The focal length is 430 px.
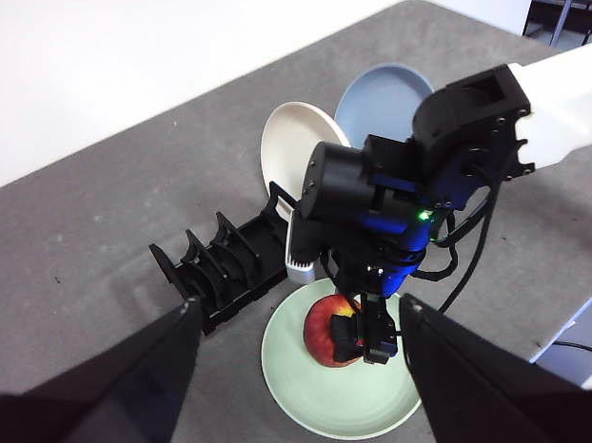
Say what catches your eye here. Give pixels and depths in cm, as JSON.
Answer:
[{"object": "green plate", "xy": [313, 393], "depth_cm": 50.0}, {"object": "apple", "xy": [323, 328], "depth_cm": 49.7}]

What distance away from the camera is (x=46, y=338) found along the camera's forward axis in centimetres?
58.4

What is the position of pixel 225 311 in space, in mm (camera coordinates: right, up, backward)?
(-93, -118, -569)

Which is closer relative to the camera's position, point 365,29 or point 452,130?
point 452,130

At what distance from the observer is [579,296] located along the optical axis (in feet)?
1.80

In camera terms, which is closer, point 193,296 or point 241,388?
point 241,388

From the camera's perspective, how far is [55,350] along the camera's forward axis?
0.57 meters

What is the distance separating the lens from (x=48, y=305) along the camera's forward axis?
619 millimetres

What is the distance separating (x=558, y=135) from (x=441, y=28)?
2.776ft

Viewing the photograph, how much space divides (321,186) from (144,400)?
225 millimetres

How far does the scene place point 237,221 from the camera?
0.69 m

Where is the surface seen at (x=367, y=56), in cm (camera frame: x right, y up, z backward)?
(16.0, 36.9, -96.8)

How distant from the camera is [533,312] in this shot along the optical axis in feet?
1.78

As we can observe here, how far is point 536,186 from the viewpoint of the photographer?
2.212 ft

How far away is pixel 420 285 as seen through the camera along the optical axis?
583mm

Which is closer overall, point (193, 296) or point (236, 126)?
point (193, 296)

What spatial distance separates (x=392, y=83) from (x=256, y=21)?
415 millimetres

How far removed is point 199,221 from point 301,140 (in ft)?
0.72
